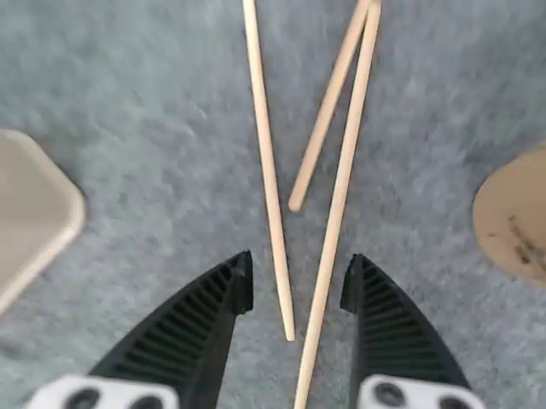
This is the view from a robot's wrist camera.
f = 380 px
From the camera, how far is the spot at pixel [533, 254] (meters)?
0.121m from the camera.
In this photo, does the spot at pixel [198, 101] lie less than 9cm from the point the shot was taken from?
no
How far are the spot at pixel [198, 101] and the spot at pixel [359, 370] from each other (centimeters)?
~15.3cm
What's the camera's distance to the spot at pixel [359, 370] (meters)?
0.084m from the camera.
